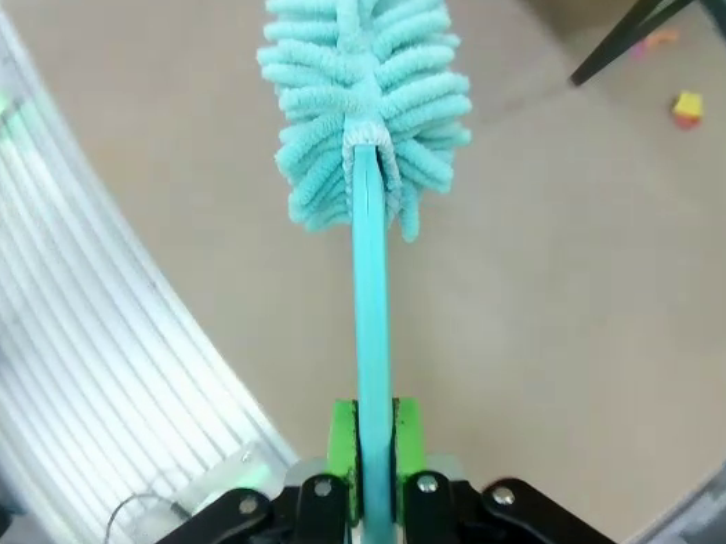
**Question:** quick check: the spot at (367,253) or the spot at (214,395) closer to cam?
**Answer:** The spot at (367,253) is the nearer one.

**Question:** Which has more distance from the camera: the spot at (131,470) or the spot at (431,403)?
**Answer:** The spot at (131,470) is deeper.

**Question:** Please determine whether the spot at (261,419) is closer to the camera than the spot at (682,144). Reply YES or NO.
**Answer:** NO

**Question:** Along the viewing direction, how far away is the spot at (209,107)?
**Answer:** The camera is 409 millimetres from the spot at (209,107).

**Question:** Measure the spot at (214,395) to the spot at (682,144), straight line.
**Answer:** I'd say 570 millimetres.

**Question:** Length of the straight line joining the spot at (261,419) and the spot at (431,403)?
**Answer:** My estimate is 235 millimetres.

